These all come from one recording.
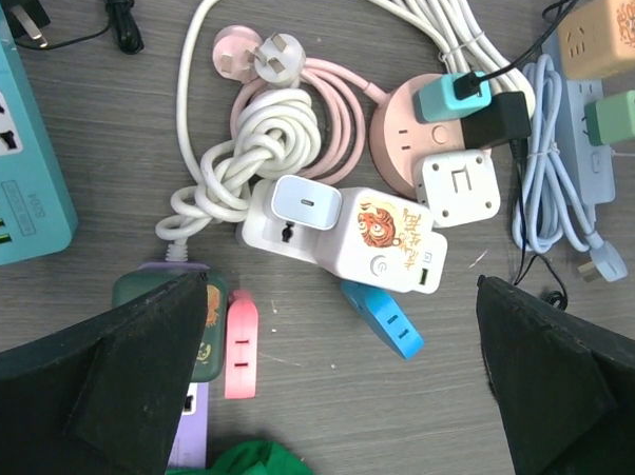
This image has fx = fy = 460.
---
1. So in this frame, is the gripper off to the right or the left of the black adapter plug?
left
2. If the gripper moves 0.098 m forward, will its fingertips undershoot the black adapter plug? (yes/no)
yes
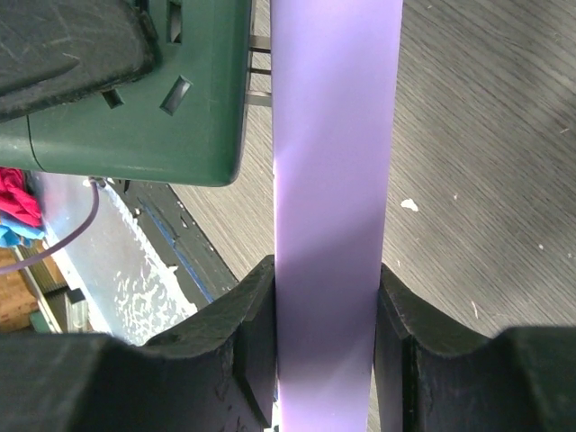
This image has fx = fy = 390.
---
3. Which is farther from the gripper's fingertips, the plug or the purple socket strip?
the plug
